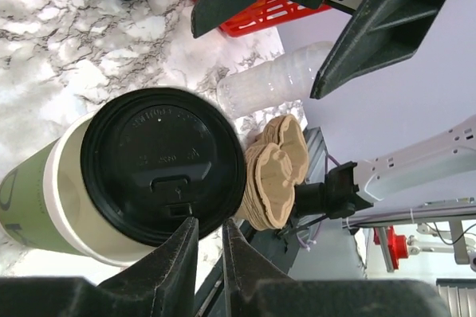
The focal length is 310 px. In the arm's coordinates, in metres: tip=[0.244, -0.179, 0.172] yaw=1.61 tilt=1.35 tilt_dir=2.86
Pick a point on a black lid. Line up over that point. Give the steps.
Black lid: at (157, 170)
Going straight down, the gripper lands at: (150, 232)
Offset right in the image ≈ -0.009 m (as if seen from straight overhead; perspective puts the point's pixel right of the landing spot)
Offset up in the image ≈ 0.030 m
Image right, in the arm's axes = (cos(yaw), sin(yaw)) = (cos(1.61), sin(1.61)) = (-0.039, 0.999)
Image up, in the arm's axes = (-sin(yaw), cos(yaw)) = (-0.999, -0.039)
Move = offset right · image right + offset up · image up = -0.009 · (-0.039, 0.999) + 0.030 · (-0.999, -0.039) = (-0.030, -0.010) m
New position = tip + move = (0.244, -0.179) + (-0.030, -0.010) = (0.214, -0.189) m
Distance to move = √((-0.030)² + (-0.010)²) = 0.032 m
Already lined up (within 0.02 m)? 0.032 ≥ 0.02, so no
